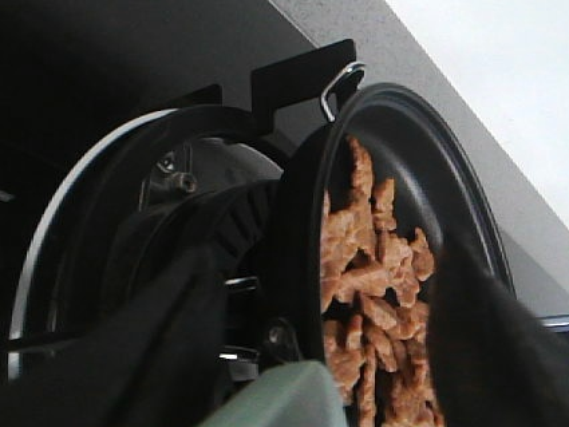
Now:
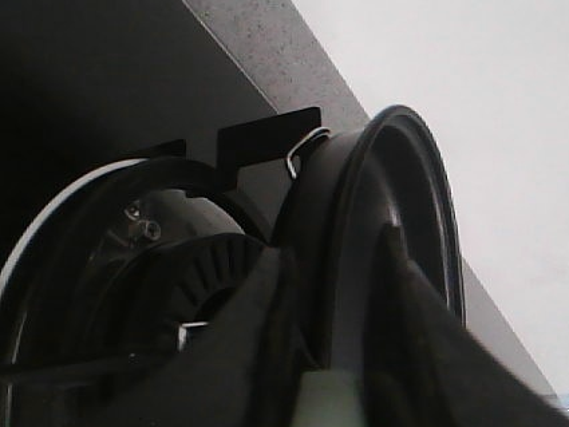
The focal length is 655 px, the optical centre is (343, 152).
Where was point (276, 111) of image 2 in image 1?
[314, 45]
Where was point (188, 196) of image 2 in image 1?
[225, 143]
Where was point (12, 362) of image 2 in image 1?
[52, 327]
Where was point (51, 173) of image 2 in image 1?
[81, 130]
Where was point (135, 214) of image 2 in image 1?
[169, 167]
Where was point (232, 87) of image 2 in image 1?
[266, 24]
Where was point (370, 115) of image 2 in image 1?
[418, 40]
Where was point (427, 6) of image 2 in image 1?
out of view
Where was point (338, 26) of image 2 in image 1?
out of view
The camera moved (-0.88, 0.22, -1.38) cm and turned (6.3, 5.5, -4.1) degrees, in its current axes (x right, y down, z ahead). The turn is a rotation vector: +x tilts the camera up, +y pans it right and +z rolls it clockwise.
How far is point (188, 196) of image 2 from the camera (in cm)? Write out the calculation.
Same point in image 1: (225, 143)
Lens distortion: small
Corrected for the turn = (225, 143) rotated by (-6.3, -5.5, 4.1) degrees = (156, 205)
Shift in x = 156 - 188 = -32 px
Pixels from centre = 156 - 343 = -187 px
Depth = (focal length * move right - pixels from centre * move ahead) / shift = (655 * (-0.88) - (-187) * (-1.38)) / (-32) = (-576.4 - 258.06) / (-32) = -834.46 / (-32) = 26.1 cm
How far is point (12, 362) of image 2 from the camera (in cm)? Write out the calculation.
Same point in image 1: (52, 327)
Lens distortion: small
Corrected for the turn = (52, 327) rotated by (-6.3, -5.5, 4.1) degrees = (-55, 392)
Shift in x = -55 - 12 = -67 px
Pixels from centre = -55 - 343 = -398 px
Depth = (focal length * move right - pixels from centre * move ahead) / shift = (655 * (-0.88) - (-398) * (-1.38)) / (-67) = (-576.4 - 549.24) / (-67) = -1125.64 / (-67) = 16.8 cm
